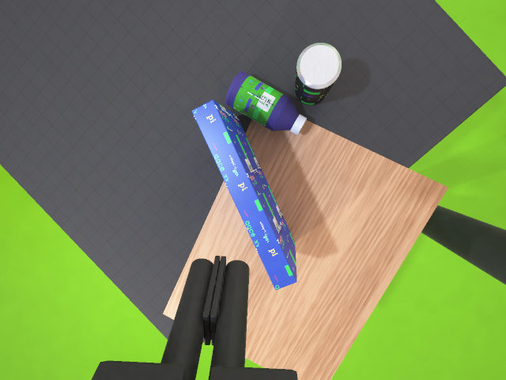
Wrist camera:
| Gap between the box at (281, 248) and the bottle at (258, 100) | 0.6 cm |
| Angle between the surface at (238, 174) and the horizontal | 0 deg |
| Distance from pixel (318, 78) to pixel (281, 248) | 20.9 cm |
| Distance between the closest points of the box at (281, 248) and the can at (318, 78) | 10.3 cm |
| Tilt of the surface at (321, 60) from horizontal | 0 deg |
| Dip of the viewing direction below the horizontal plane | 79 deg |
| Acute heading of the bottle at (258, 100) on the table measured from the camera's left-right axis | 30 deg |
